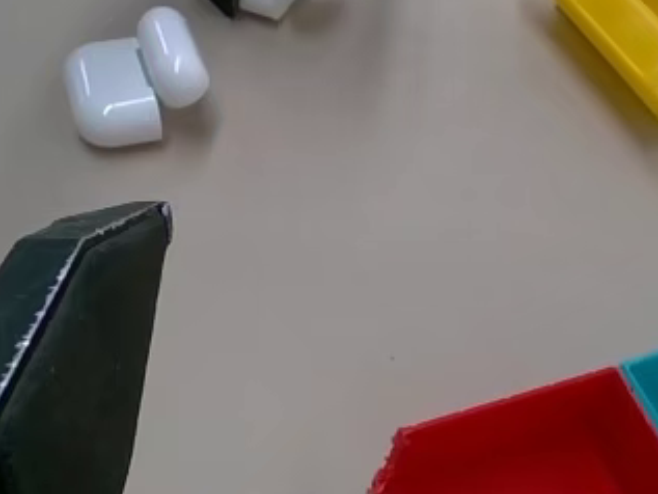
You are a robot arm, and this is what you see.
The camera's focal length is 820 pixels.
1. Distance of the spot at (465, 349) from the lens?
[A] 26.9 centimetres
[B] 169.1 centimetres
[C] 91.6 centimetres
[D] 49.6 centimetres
A
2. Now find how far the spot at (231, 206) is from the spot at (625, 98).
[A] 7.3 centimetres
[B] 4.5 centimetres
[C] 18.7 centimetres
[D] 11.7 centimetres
C
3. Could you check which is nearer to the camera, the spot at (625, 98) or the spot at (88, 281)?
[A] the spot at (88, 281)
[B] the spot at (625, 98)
A
